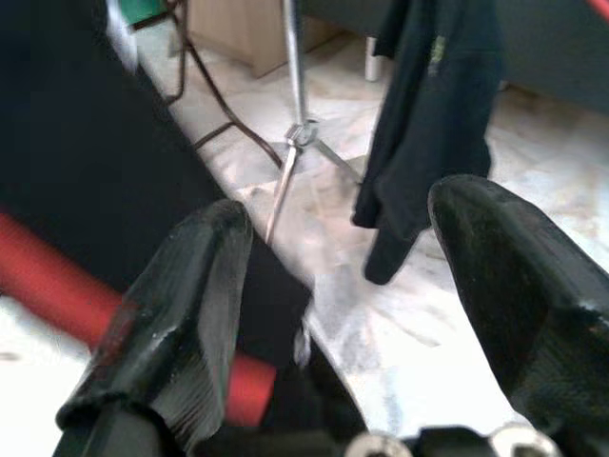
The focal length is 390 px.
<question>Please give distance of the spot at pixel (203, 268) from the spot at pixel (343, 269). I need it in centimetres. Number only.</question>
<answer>87.1</answer>
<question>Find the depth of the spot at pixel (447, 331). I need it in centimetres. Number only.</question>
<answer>83.0</answer>
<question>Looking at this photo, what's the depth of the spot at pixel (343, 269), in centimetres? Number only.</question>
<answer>92.4</answer>
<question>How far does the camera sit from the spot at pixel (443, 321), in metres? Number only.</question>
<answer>0.845</answer>
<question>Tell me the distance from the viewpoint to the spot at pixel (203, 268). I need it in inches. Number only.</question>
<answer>2.6</answer>
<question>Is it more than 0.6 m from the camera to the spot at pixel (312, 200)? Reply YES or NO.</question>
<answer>YES</answer>
